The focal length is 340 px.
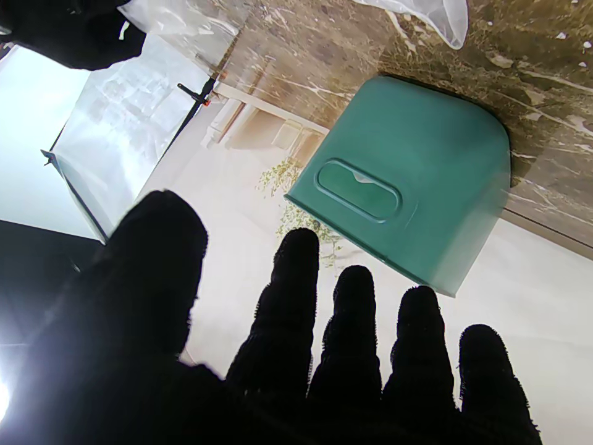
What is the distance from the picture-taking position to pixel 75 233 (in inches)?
135.30

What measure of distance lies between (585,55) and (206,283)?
2.826 ft

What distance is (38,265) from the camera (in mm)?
3159

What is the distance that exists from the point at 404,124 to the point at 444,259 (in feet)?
0.38

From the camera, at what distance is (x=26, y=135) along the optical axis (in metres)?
2.43

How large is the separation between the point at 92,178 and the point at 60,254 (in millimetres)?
1671

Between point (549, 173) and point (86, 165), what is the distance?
2.41m

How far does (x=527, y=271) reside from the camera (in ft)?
1.66

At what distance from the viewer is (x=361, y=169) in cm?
27.7

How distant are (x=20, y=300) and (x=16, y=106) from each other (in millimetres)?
1648

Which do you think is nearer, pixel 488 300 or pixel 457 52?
pixel 457 52

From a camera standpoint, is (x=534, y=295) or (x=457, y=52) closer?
(x=457, y=52)

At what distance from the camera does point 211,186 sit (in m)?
1.00

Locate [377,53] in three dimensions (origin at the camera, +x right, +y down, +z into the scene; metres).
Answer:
(0.070, -0.145, 0.287)

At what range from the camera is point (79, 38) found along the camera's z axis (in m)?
0.36

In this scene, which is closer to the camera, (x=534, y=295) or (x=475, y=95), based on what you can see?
(x=475, y=95)

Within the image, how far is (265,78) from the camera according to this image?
61.7 cm

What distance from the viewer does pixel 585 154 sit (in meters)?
0.23

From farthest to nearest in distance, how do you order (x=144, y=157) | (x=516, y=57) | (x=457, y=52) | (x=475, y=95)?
(x=144, y=157), (x=475, y=95), (x=457, y=52), (x=516, y=57)

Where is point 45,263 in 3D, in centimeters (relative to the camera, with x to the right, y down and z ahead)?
(-223.2, 36.9, 318.7)

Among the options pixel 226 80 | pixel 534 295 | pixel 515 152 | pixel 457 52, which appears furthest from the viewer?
pixel 226 80

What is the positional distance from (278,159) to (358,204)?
0.63m

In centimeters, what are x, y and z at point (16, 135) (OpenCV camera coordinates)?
(-186.1, -58.2, 240.8)
